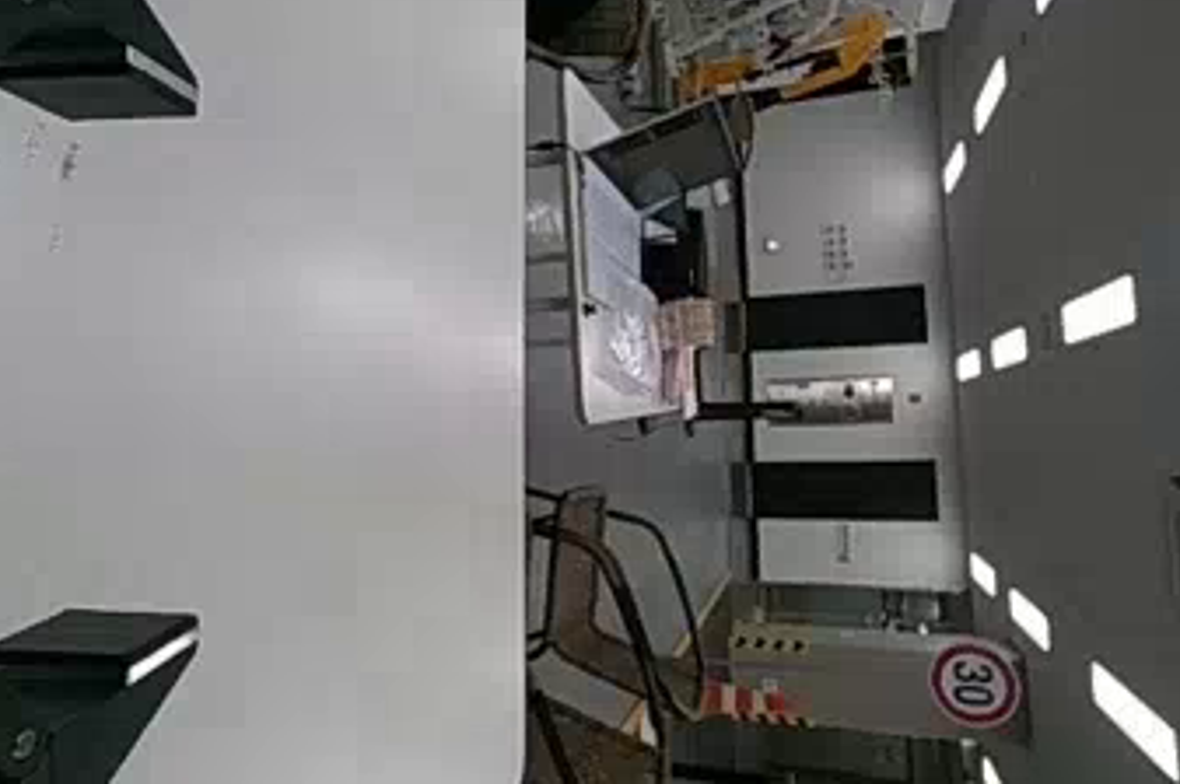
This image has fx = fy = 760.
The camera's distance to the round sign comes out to 14 ft.
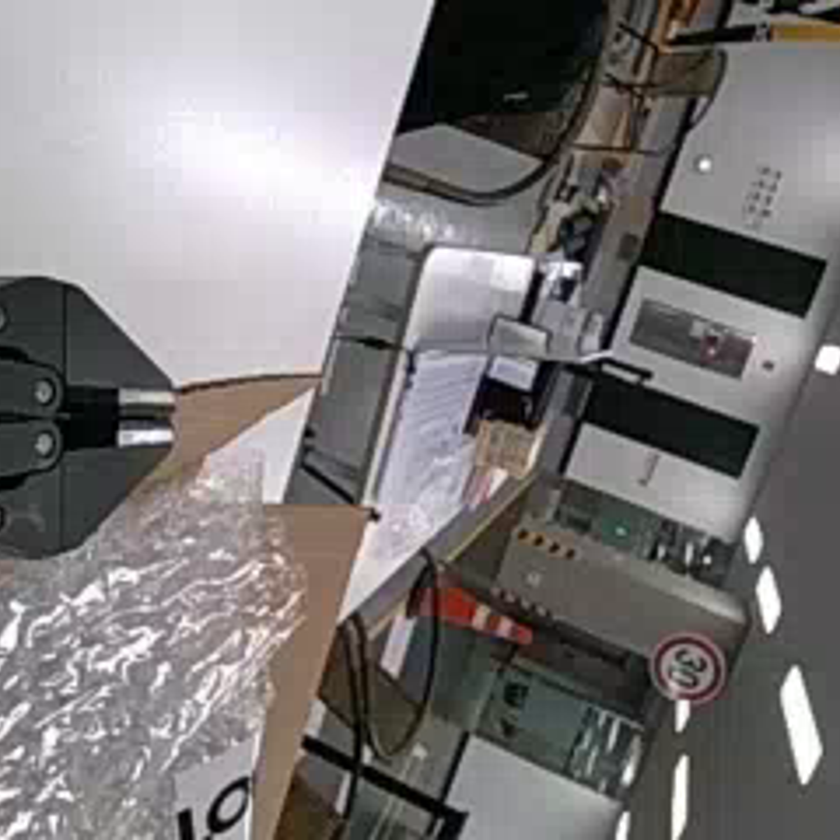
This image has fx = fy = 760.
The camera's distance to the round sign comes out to 15 ft.
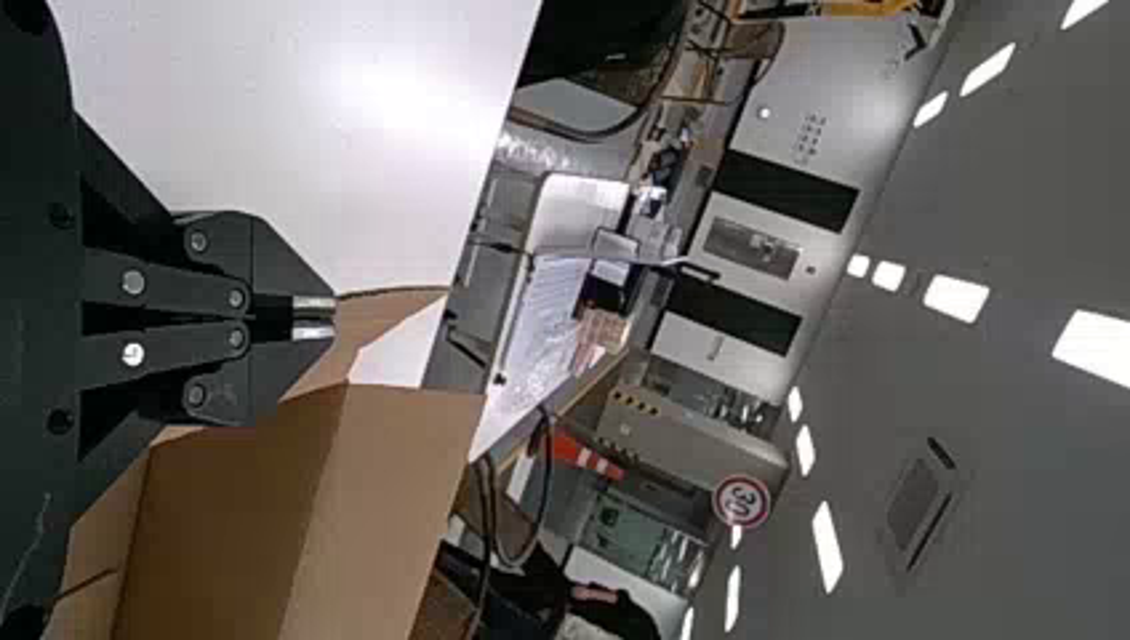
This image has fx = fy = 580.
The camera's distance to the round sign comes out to 15 ft.
